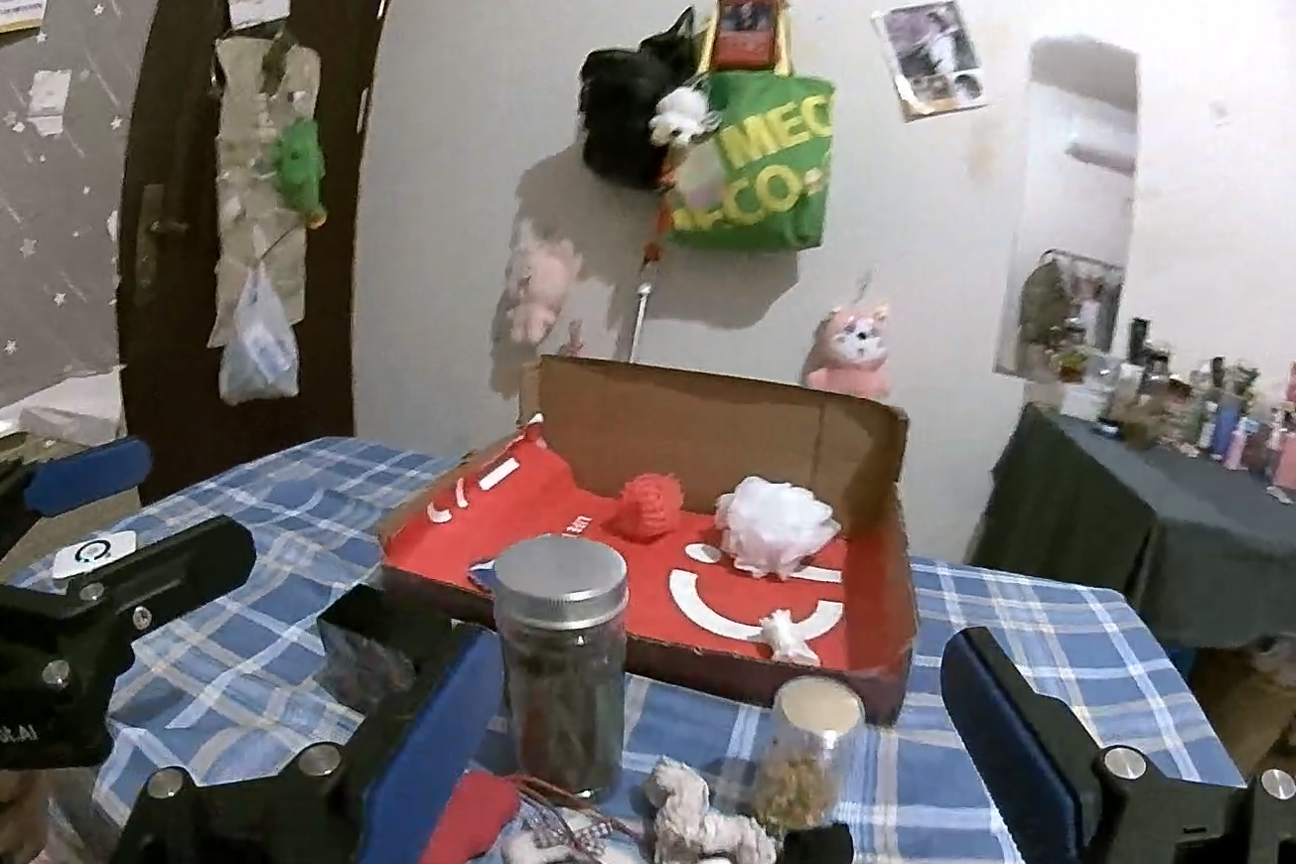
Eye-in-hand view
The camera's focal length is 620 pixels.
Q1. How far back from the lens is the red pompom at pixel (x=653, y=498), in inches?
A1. 20.3 inches

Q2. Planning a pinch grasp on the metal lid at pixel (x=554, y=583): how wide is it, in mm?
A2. 53 millimetres

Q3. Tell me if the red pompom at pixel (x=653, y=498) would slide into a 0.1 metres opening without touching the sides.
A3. Yes

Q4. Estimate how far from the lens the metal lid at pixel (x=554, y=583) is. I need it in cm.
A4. 23.5 centimetres

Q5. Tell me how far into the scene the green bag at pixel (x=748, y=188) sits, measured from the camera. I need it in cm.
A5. 110.6 centimetres

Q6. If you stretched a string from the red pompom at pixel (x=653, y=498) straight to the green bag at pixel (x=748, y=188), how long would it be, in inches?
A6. 32.5 inches

